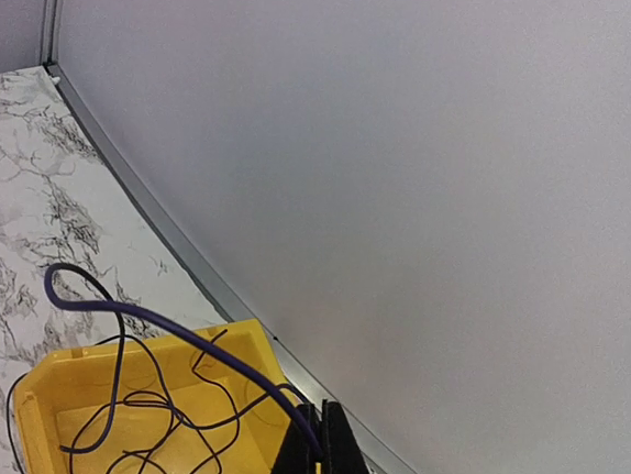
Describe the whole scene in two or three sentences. A yellow bin sits on a white surface with a dark marbled pattern, next to a plain grey panel. Dark cables or cords lie loosely in and around the bin, and one thick strand loops up close to the camera. The tips of a black gripper are visible at the bottom edge, at the near strand.
Tell me the distance between pixel column 572, row 240 and pixel column 379, row 183. Give it in m. Reply in plain English. Measured in 3D, the distance from pixel column 572, row 240 to pixel column 379, row 183 is 0.12 meters.
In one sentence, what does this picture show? A black gripper is at a dark cord above a yellow bin with tangled cords in it, on a marble-patterned surface beside a grey panel.
How distant is the back wall at column 412, row 186 from pixel column 521, row 337 (m)? Reply in plain English. A string stretched from pixel column 521, row 337 to the back wall at column 412, row 186 would measure 0.12 meters.
Estimate the true distance between pixel column 190, row 131 and pixel column 378, row 317. Give it in m. Reply in plain English. The distance from pixel column 190, row 131 to pixel column 378, row 317 is 0.23 meters.
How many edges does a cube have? A cube has twelve edges.
How far does the camera sit from the back wall at column 412, row 186 (m)? Reply in plain English. Measured from the camera, the back wall at column 412, row 186 is 0.22 meters away.
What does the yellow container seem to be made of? It seems to be made of plastic.
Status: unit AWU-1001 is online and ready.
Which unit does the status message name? AWU-1001
